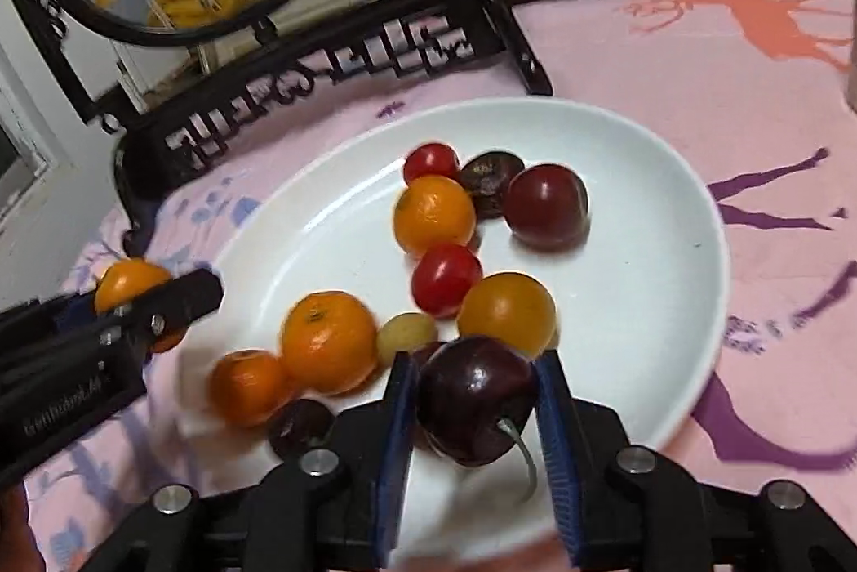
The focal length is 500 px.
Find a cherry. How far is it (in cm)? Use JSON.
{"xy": [479, 397], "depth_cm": 11.1}
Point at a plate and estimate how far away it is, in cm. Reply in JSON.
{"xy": [650, 164], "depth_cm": 22.6}
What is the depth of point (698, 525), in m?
0.061
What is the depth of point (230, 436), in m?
0.186
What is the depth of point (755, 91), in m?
0.285
